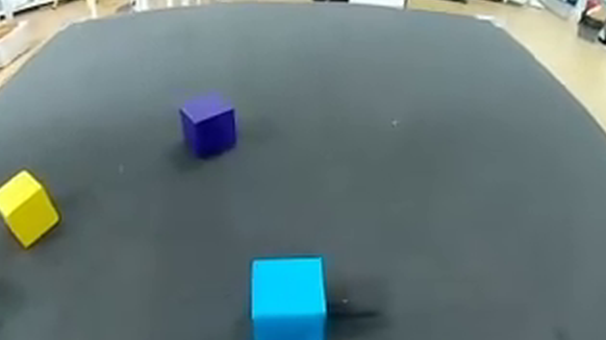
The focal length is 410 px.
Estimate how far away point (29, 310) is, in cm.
17.9
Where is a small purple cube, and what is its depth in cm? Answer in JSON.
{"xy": [206, 118], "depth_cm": 25.4}
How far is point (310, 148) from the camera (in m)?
0.283
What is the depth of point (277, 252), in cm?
22.0
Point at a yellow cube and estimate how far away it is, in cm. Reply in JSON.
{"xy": [24, 200], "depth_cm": 19.4}
